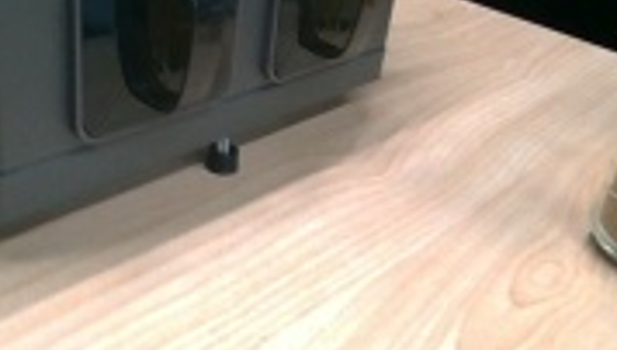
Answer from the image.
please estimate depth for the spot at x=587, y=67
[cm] approx. 55.8 cm
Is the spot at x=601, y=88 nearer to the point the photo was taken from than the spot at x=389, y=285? no
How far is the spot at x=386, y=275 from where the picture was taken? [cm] approx. 28.4 cm
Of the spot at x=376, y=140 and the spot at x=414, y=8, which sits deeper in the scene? the spot at x=414, y=8
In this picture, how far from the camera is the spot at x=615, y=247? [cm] approx. 31.4 cm
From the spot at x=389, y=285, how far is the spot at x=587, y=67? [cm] approx. 34.7 cm
